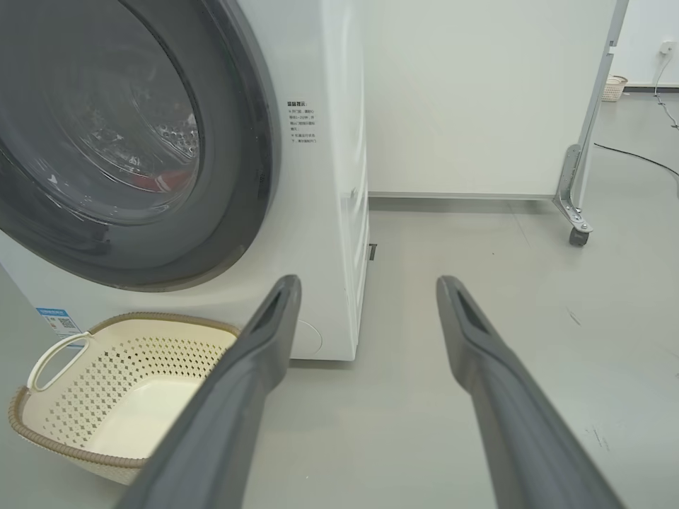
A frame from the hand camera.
Compute the norm of the vector from the spot at pixel (492, 63) to the white wall panel at pixel (469, 106). Answer in cm. Just the number.
Answer: 10.7
Which object, the white wall panel at pixel (469, 106) or the spot at pixel (90, 439), has more distance to the camera?
Answer: white wall panel at pixel (469, 106)
How far off is the spot at pixel (203, 72) from the spot at pixel (584, 413)? Answer in cm. Just the number.
Answer: 71.7
